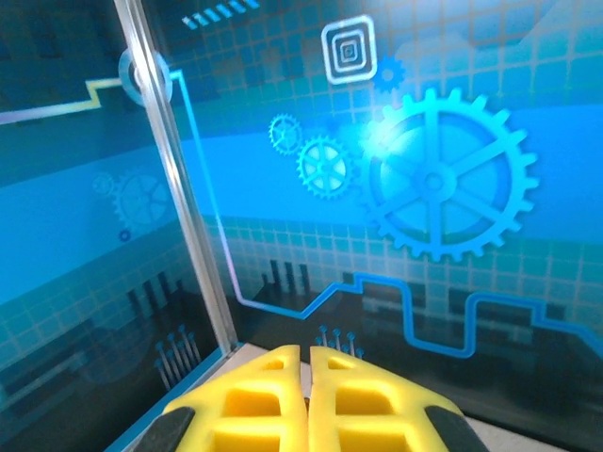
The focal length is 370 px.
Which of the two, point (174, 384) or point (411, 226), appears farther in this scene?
point (174, 384)

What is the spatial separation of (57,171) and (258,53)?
443mm

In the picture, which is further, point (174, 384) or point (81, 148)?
point (174, 384)

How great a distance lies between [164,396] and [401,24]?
0.97 metres

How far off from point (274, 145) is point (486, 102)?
38.9cm

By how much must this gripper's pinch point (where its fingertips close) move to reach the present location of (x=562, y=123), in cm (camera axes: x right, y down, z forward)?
(33.7, -17.3, 38.4)

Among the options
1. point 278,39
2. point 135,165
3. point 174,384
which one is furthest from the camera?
point 174,384

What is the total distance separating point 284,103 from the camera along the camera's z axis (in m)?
0.69

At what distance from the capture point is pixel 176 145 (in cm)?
88.5

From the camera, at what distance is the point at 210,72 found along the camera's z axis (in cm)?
75.6

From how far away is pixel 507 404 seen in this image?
685 mm

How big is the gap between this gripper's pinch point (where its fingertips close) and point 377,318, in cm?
71.7

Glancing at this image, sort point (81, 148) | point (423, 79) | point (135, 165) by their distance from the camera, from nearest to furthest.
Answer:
point (423, 79), point (81, 148), point (135, 165)

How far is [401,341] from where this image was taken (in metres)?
0.77

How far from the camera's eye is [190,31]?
0.74 meters

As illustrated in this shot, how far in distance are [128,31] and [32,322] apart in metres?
0.62

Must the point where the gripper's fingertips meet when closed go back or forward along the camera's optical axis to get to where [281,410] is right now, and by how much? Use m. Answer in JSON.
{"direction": "back", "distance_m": 0.029}

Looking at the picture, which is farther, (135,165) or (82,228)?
(135,165)

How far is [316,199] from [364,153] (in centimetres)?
14.3

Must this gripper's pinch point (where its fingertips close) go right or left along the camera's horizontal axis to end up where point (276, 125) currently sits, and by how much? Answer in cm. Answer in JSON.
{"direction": "left", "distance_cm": 5.3}

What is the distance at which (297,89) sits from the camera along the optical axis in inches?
26.25

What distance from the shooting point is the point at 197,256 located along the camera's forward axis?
976 mm

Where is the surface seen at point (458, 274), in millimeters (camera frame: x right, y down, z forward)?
(271, 78, 640)

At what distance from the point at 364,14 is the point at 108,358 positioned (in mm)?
842

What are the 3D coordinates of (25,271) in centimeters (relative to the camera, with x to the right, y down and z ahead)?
(-50.5, 7.6, 66.5)

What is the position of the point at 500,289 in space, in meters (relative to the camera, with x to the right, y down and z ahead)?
(0.329, 0.099, 0.609)

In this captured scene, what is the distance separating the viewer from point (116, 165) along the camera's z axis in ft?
2.60
